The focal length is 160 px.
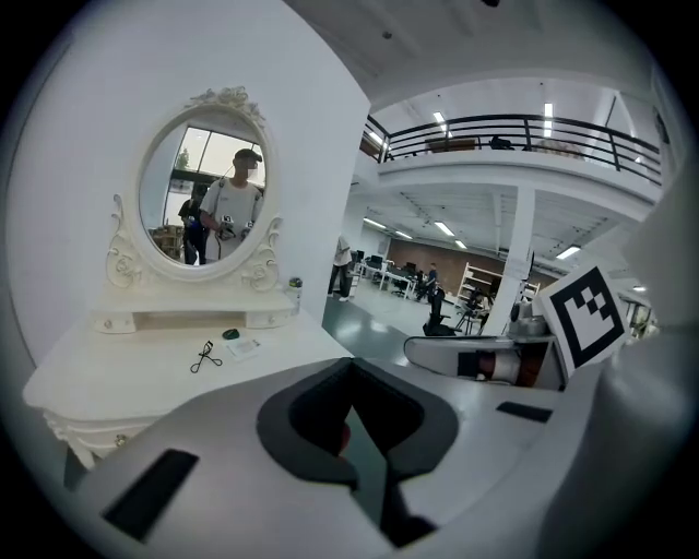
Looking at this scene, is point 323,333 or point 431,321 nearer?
point 323,333

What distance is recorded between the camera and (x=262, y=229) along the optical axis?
563mm

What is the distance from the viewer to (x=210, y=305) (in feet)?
1.426

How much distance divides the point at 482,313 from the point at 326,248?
397.5cm

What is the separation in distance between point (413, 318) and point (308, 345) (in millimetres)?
3436

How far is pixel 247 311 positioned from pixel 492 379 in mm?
627

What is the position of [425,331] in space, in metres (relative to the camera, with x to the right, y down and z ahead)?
(1.230, 0.842, 2.488)

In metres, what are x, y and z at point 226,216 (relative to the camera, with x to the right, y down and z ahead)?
(-0.446, -0.229, 0.495)

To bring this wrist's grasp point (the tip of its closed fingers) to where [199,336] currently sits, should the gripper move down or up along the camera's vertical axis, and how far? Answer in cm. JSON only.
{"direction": "down", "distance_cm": 12.6}

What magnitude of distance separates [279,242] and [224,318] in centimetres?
37.2

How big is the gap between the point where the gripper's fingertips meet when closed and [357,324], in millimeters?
2616

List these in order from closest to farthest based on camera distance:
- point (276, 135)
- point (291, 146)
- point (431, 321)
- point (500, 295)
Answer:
point (276, 135), point (291, 146), point (500, 295), point (431, 321)

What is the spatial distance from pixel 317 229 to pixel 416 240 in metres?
4.858

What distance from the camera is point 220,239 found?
1.642 feet

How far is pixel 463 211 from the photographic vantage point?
3.107 meters

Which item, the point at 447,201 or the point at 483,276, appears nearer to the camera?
the point at 447,201

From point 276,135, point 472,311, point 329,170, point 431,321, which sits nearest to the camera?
point 276,135

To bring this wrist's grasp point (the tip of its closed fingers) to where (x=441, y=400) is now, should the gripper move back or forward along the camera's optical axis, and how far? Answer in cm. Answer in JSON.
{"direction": "back", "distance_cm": 5.4}

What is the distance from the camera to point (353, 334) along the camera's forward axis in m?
2.293

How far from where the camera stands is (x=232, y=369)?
13.41 inches

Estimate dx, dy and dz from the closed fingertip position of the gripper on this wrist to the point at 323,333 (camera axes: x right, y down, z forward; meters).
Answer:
(-0.113, 0.164, 0.533)

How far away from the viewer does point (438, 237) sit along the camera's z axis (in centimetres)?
461.2

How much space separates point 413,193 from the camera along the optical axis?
3250mm

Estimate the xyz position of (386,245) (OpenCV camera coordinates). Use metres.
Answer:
(1.106, -1.064, 4.914)

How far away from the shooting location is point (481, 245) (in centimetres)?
428.5

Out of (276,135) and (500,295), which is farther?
(500,295)

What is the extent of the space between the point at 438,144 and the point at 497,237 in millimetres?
3114
